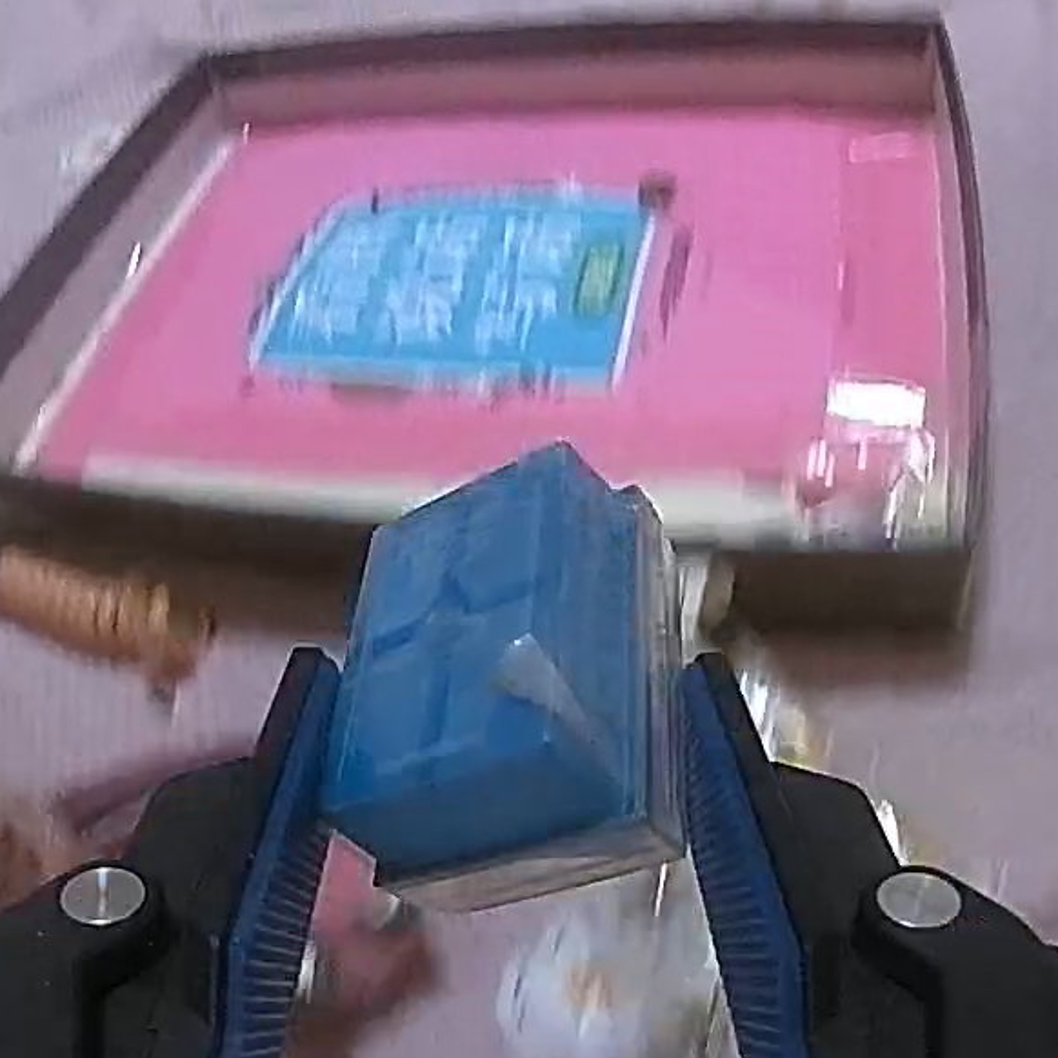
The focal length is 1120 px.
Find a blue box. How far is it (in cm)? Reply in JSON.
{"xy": [500, 686], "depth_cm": 10.2}
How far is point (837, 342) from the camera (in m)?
0.32
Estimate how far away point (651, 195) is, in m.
0.38
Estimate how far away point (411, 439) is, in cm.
32.4
